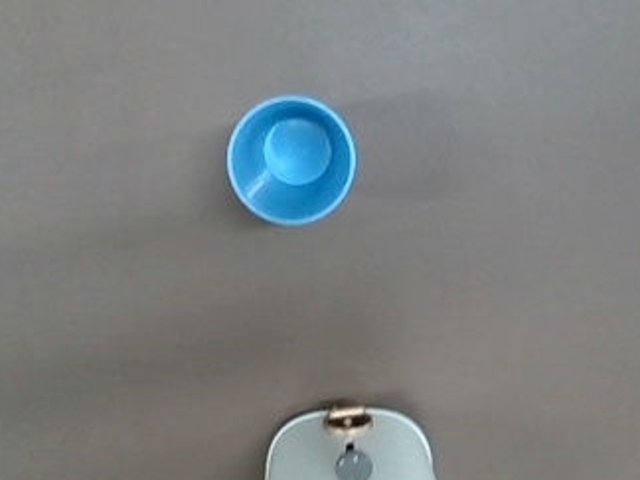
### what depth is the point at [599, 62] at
57.9 cm

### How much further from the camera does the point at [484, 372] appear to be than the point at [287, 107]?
8.6 cm

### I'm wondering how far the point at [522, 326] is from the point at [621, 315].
8.0 cm

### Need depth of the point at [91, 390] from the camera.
63.7 cm

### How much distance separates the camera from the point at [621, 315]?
61.5 cm

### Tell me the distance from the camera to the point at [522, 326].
61.9 cm

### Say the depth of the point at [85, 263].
61.7 cm

